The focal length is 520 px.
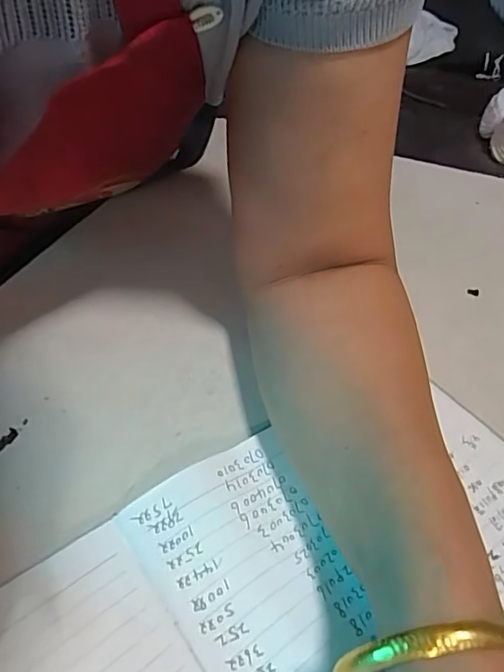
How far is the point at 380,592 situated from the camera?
0.175 m

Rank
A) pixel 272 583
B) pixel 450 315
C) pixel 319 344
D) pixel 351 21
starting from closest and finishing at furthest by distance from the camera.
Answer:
pixel 351 21 → pixel 272 583 → pixel 319 344 → pixel 450 315

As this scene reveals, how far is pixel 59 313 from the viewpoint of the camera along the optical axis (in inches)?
13.93

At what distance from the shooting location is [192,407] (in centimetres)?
30.3

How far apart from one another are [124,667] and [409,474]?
128mm

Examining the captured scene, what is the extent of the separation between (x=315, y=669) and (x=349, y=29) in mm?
246

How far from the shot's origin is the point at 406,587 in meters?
0.165

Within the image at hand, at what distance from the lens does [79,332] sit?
345mm

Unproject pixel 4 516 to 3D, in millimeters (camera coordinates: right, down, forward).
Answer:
(-112, 83, 252)

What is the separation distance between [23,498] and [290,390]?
0.137 m

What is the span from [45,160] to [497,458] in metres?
0.261

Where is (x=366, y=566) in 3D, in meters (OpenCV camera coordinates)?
(0.041, 0.082, 0.185)

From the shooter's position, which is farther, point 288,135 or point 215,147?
point 215,147

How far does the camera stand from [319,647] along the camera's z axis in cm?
20.5

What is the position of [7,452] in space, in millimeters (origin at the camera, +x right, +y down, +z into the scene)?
(-122, 59, 278)

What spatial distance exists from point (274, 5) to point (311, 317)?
0.131 metres

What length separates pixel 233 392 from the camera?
0.307 meters

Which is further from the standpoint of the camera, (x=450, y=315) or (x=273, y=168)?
(x=450, y=315)

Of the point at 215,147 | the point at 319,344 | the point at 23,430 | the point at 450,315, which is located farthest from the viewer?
the point at 215,147

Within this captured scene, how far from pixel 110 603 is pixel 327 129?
0.218 meters

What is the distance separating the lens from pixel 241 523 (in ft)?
0.785

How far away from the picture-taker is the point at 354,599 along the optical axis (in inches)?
8.64

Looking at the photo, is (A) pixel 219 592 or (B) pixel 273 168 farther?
(B) pixel 273 168
